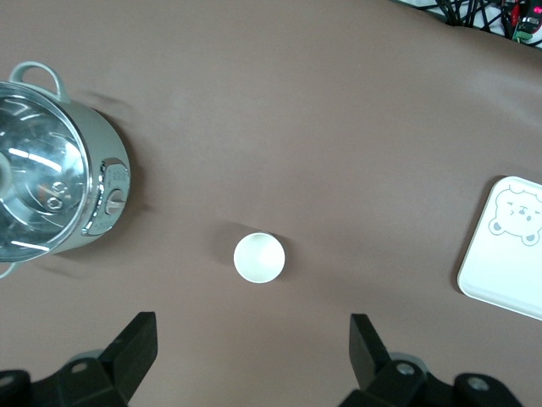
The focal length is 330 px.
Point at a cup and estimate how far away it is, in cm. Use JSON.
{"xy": [258, 254], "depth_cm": 49.5}
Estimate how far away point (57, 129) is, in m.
0.48
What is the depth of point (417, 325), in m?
0.58
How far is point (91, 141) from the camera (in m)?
0.45
